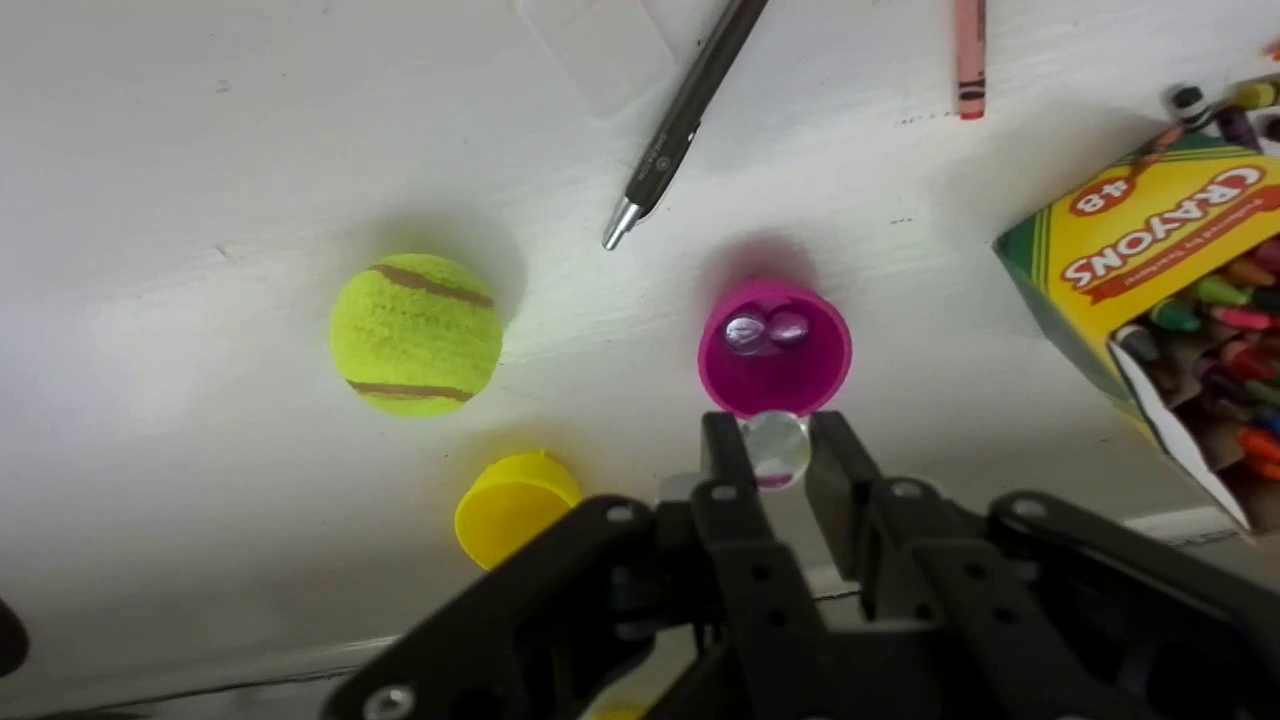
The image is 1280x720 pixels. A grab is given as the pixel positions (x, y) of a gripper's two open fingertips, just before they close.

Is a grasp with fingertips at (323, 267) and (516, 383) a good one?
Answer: Yes

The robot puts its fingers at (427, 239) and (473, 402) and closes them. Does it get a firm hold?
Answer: Yes

